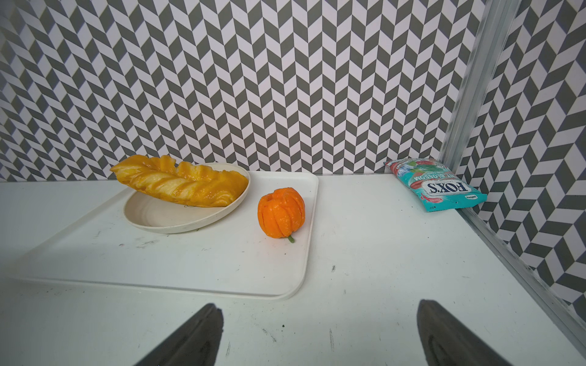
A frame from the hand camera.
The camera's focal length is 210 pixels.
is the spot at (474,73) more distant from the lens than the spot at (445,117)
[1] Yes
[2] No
[2] No

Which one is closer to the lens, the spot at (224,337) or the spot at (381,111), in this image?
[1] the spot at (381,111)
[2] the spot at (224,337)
[2] the spot at (224,337)

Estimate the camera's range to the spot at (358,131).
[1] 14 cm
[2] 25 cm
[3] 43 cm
[3] 43 cm

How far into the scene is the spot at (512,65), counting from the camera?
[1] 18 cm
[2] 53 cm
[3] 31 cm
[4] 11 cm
[3] 31 cm

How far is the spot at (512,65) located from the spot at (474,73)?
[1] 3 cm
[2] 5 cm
[2] 5 cm

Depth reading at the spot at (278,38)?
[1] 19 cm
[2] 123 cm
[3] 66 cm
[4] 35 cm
[4] 35 cm

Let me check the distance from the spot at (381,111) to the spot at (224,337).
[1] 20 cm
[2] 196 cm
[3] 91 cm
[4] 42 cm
[4] 42 cm

